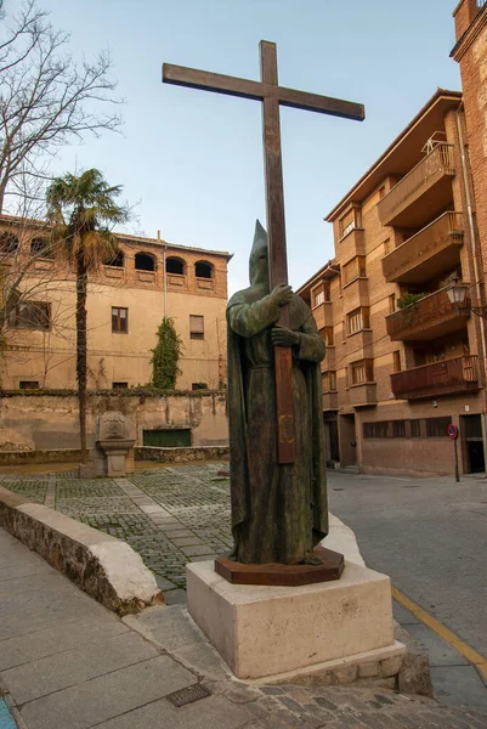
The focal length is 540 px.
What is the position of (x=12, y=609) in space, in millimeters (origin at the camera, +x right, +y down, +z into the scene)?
(-1738, 1843, 4031)

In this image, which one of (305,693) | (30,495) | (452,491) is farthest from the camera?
(452,491)

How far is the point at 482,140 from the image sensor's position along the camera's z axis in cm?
1842

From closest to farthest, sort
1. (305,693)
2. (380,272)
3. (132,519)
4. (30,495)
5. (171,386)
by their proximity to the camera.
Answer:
(305,693)
(132,519)
(30,495)
(380,272)
(171,386)

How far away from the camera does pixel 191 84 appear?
3.49 m

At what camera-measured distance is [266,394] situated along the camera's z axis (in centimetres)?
328

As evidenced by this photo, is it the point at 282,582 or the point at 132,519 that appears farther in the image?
the point at 132,519

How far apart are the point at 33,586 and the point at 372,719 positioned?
127 inches

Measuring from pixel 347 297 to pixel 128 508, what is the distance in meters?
21.1

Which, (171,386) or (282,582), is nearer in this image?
(282,582)

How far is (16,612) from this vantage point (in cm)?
394

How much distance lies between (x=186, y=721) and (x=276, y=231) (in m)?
2.66

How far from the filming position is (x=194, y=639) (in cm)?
314

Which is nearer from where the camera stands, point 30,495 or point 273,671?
point 273,671

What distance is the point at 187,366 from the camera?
112 ft

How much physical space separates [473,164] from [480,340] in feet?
20.7

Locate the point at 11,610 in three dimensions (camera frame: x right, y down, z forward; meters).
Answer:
(-1.74, 1.84, 4.01)

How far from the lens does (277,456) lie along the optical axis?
321cm

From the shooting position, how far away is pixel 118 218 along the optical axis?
17.7 m

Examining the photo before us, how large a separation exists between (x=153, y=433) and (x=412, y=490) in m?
16.6

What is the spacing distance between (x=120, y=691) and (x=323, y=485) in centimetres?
161

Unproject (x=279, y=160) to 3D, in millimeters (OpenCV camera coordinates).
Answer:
(241, -1344, 3537)

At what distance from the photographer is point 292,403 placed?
322cm
